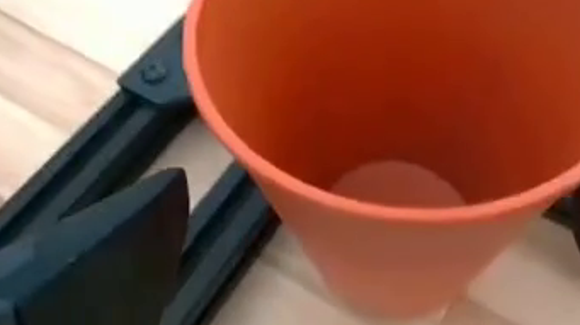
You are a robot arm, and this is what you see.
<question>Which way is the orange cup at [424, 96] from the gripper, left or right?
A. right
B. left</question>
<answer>A</answer>
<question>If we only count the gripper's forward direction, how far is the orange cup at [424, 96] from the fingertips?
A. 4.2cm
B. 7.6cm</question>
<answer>A</answer>
